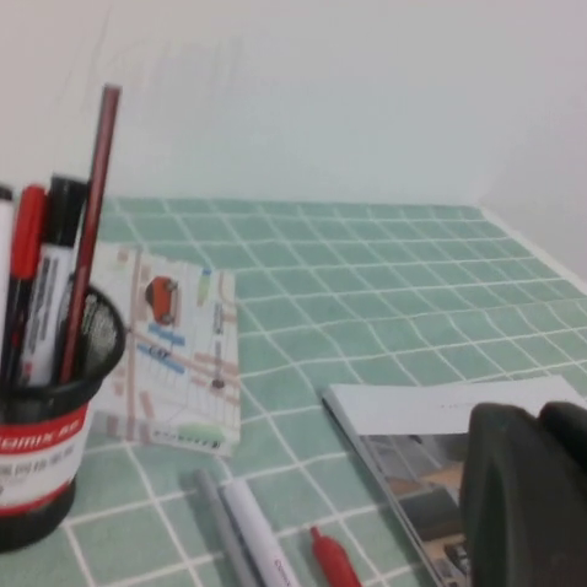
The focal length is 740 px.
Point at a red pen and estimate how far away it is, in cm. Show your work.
Location: (330, 555)
Endpoints: (319, 565), (346, 552)
Size in pixels = √((346 - 319)² + (565 - 552)²) = 30 px
True size ≈ 1.5 cm
Distance from the camera = focal length · true size / size in pixels = 740 · 1.5 / 30 = 37.0 cm
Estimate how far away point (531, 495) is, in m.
0.084
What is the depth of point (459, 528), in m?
0.427
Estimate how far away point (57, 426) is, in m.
0.310
